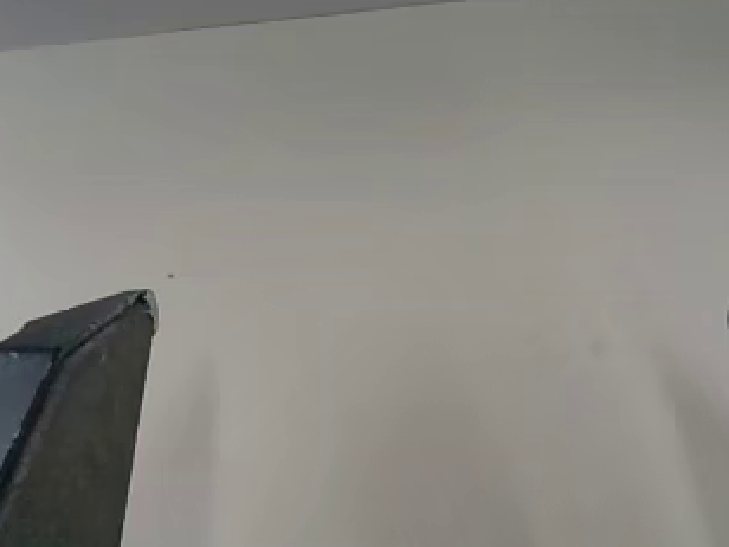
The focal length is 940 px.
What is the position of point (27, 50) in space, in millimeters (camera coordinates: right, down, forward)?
(-69, -45, 190)

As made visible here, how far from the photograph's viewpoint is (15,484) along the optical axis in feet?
0.22

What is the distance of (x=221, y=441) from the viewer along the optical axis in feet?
0.42

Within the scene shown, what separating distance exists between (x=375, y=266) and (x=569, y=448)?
42mm

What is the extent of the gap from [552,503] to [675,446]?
20 millimetres

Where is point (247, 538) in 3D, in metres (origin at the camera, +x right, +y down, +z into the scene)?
(-0.015, 0.033, 0.117)

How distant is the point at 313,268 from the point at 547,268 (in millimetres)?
37

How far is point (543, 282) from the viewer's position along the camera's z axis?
0.484 feet

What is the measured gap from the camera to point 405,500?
0.400 ft

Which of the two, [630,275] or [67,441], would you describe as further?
[630,275]

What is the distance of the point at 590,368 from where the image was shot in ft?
0.45

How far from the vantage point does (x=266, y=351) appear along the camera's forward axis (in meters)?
0.14

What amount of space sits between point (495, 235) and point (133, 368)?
2.86 inches

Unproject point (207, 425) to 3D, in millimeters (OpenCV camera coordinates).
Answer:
(-22, 21, 130)

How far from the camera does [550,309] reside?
0.14 meters

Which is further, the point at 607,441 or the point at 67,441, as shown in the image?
the point at 607,441

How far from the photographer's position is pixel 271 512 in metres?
0.12

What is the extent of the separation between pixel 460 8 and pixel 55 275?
104 millimetres

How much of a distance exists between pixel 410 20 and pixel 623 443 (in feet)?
0.35

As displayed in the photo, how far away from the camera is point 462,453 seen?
0.418 feet
